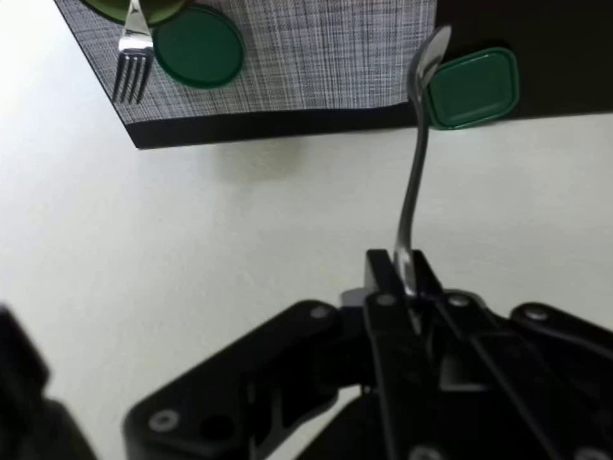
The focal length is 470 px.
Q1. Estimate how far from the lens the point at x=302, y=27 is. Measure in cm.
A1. Depth: 43.4 cm.

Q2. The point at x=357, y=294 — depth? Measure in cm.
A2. The camera is 13.4 cm from the point at x=357, y=294.

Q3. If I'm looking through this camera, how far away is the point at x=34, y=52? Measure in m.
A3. Roughly 0.733 m from the viewpoint.

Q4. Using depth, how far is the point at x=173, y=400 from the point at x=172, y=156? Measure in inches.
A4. About 19.8 in, straight-line.

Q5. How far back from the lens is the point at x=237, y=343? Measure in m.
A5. Estimated at 0.108 m.

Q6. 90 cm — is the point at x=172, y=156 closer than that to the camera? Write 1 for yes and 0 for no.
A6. 1

